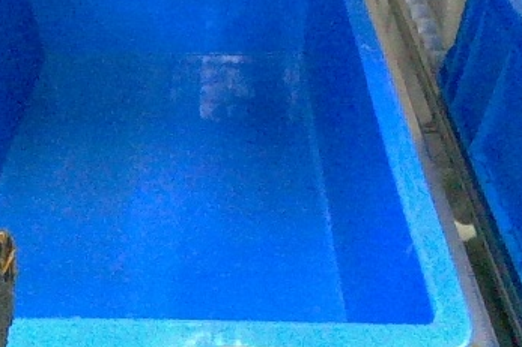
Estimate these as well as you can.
Going 0.066 metres along the direction the fingers point: short of the deep blue plastic box seen at (188, 346) still? Yes or no?
yes

Vertically, in the tool's frame, how far is it from the tool tip's line to the deep blue plastic box seen at (188, 346) in metres? Tell me briefly.
Just 0.150 metres down.

How far should you strafe to line up with the deep blue plastic box seen at (188, 346) in metres? Reply in plain English.
Roughly 0.022 metres left for the deep blue plastic box seen at (188, 346).

